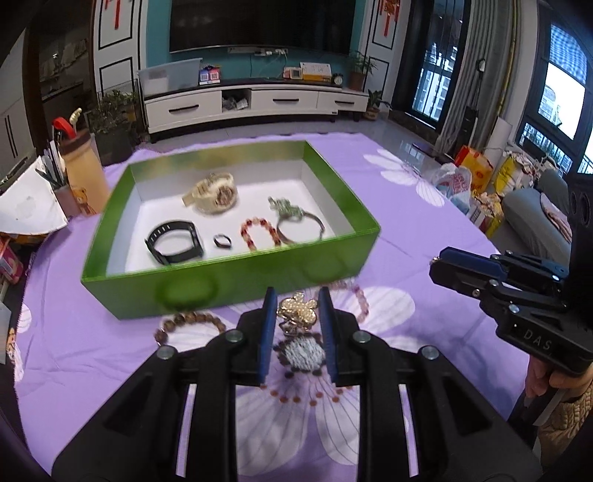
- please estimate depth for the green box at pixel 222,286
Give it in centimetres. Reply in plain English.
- The green box at pixel 222,286 lies at roughly 18.2 cm from the camera.
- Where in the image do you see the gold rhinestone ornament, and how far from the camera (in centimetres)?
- 298,315, 12.3 cm
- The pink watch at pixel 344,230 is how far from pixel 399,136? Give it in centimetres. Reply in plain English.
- No pink watch in view, so I can't say.
